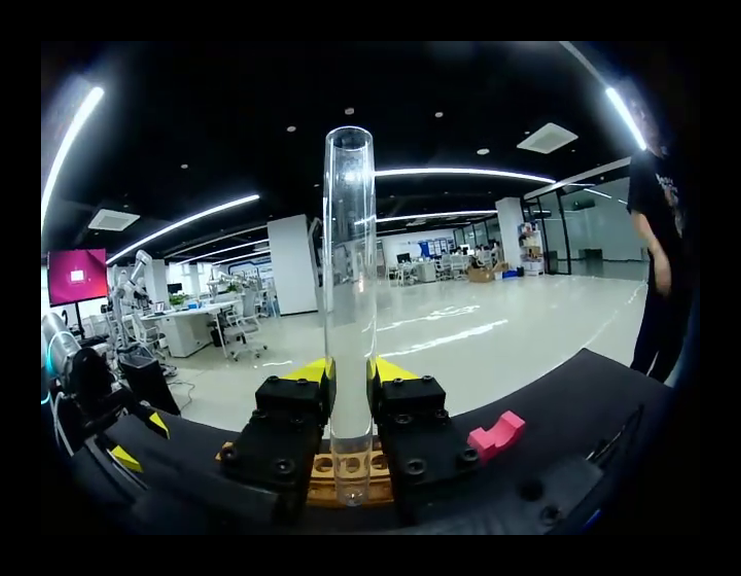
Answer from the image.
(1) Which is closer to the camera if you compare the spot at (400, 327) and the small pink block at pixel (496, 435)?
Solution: The small pink block at pixel (496, 435).
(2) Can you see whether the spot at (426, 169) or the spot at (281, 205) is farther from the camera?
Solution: The spot at (281, 205).
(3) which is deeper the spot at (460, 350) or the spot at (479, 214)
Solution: The spot at (479, 214).
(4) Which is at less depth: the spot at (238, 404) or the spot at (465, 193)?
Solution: The spot at (238, 404).
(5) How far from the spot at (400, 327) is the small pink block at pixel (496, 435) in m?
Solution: 3.09 meters.
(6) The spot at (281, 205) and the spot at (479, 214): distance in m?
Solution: 5.52 meters.
